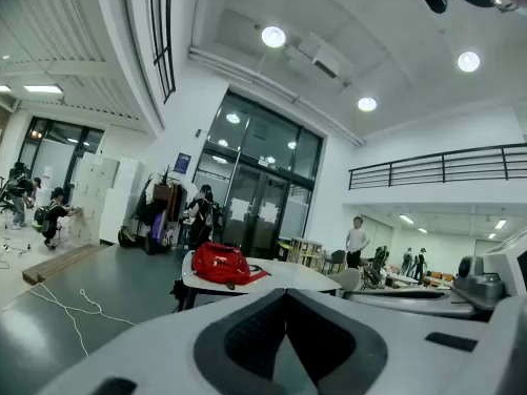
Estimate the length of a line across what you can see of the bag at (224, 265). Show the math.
True size ≈ 47.2 cm
Opposite edges: (192, 255), (262, 277)
Size in the image = √((262 − 192)² + (277 − 255)²) = 73 px
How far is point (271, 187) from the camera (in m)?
4.43
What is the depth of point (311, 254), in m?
3.39
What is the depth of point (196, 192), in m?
3.12
